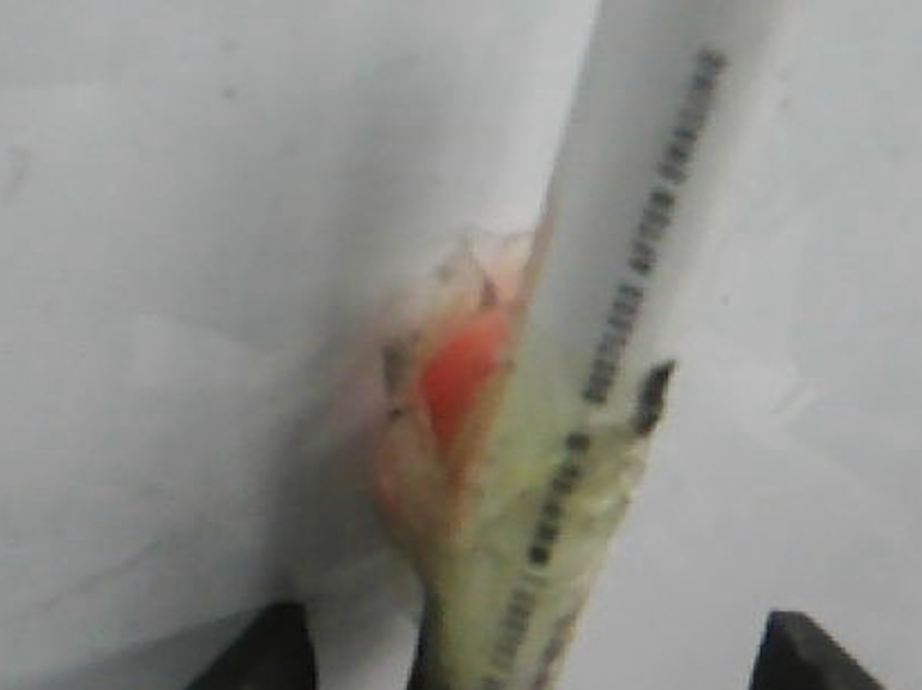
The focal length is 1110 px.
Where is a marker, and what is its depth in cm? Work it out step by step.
Position in the image: (513, 452)
Edge pixels: (432, 340), (656, 423)
Size in pixels = √((656 - 432)² + (423 - 340)²) = 239 px
Physical size ≈ 2.2 cm
Depth = focal length × physical size / size in pixels = 1110 × 2.2 / 239 = 10.2 cm
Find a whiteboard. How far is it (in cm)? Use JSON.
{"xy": [154, 126], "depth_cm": 7.7}
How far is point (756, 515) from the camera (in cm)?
15.5
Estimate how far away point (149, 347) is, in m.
0.086
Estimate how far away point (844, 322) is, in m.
0.140
